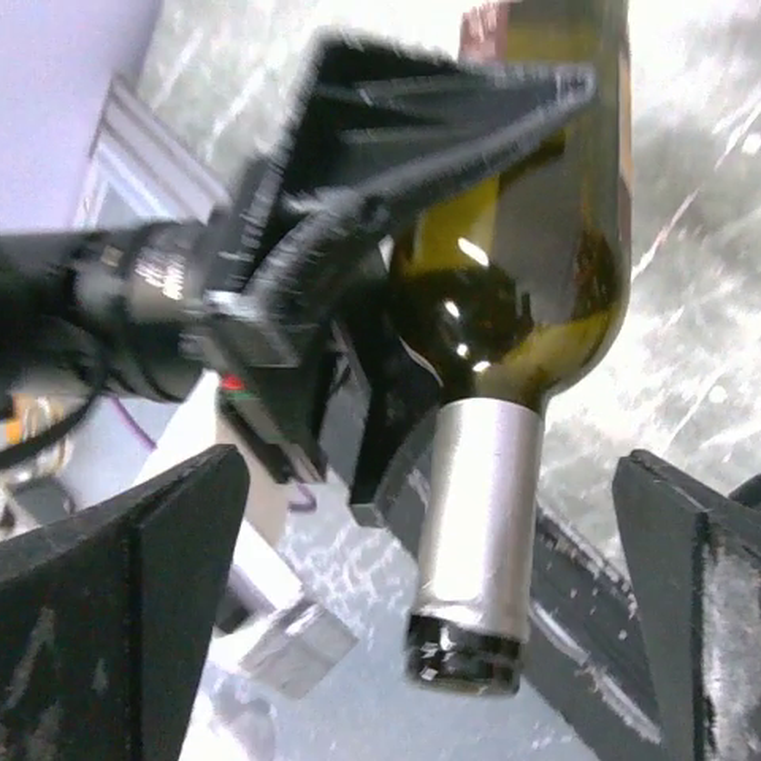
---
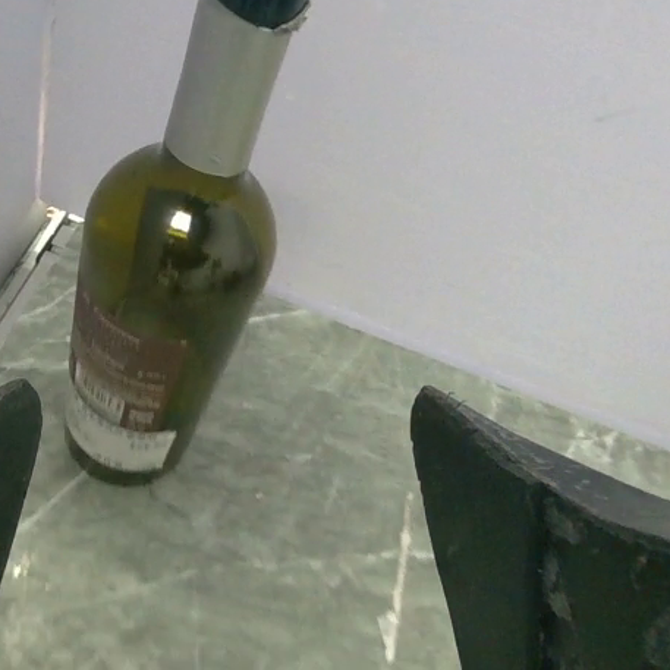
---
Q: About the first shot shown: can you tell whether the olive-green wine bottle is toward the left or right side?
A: Right.
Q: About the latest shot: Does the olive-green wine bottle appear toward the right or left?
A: Left.
